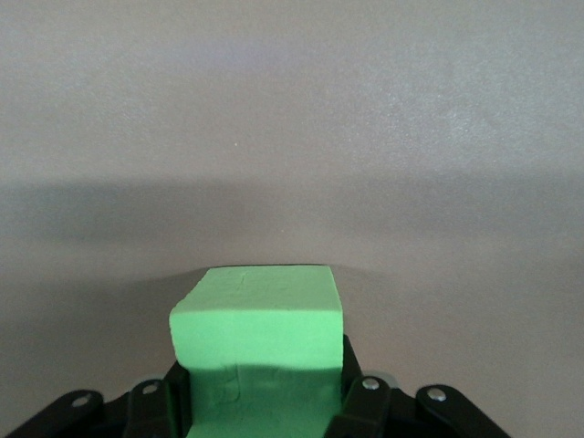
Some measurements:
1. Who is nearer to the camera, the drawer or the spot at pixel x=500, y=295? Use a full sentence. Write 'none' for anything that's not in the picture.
none
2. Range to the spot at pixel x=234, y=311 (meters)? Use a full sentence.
Looking through the camera, the spot at pixel x=234, y=311 is about 0.119 metres away.
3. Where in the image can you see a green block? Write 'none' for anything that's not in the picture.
x=257, y=339
